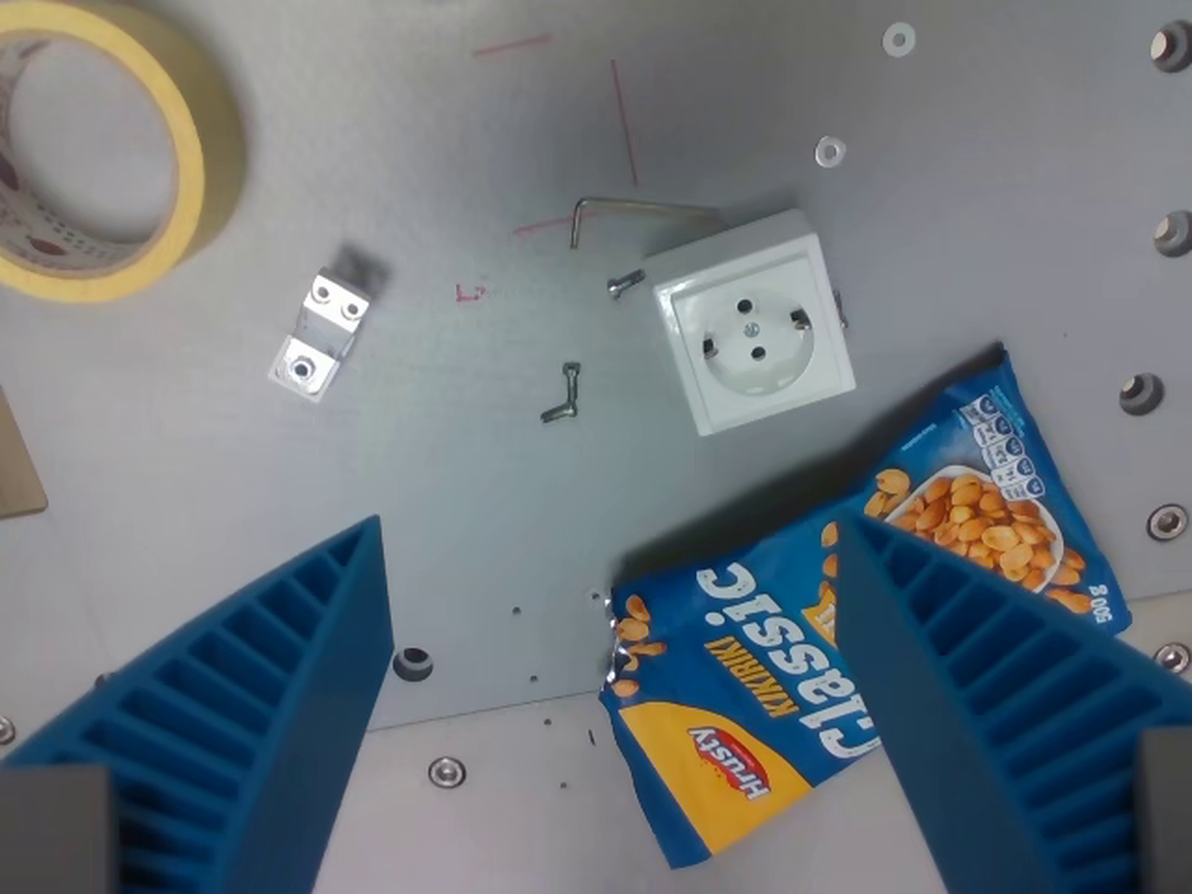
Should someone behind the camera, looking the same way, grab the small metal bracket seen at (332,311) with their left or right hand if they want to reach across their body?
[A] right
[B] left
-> A
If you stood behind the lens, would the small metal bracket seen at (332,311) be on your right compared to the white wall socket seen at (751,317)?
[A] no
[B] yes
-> A
